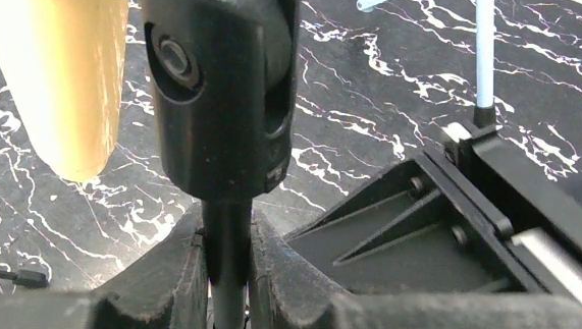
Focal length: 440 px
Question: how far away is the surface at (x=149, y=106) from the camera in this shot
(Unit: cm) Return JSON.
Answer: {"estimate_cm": 42.1}

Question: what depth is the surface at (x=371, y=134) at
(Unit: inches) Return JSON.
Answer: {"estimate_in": 16.9}

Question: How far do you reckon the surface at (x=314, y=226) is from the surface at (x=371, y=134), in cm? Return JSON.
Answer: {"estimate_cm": 25.8}

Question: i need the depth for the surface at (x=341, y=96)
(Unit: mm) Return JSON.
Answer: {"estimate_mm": 454}

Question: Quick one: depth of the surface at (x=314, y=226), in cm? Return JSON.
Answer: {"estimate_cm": 18.6}

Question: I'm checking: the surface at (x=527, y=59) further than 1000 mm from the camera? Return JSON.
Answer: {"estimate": false}

